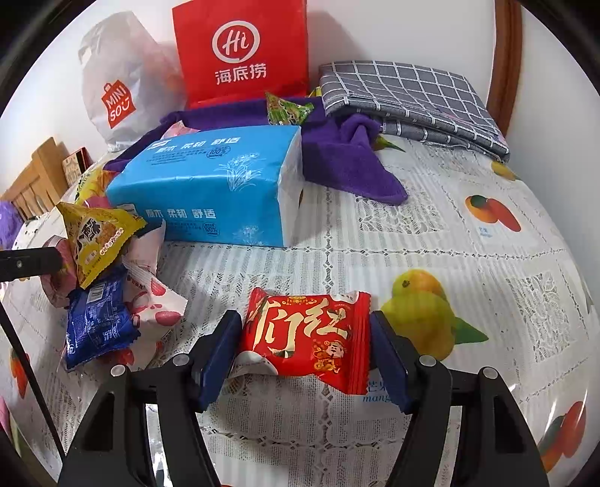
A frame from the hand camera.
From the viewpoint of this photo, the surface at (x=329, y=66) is 34.5 cm away.
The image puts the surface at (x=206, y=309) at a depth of 12.8 cm.
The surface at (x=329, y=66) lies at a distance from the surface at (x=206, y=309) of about 47.7 cm.
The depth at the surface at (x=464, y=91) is 30.2 cm.
